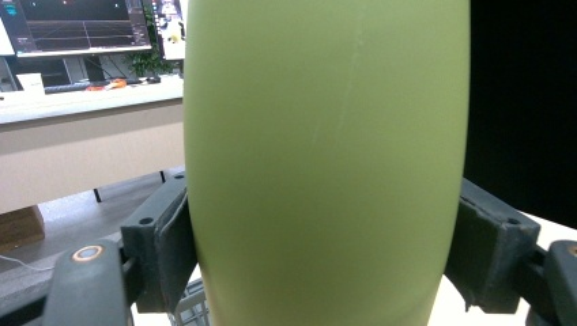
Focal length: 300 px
**Question:** Verify: the surface at (119, 184) has smaller depth from the camera than the surface at (136, 18).
**Answer:** No

**Question:** Verify: the surface at (11, 193) has smaller depth from the camera than the surface at (61, 15).
**Answer:** Yes

**Question:** Verify: the surface at (143, 68) has smaller depth from the camera than the surface at (149, 120).
**Answer:** No

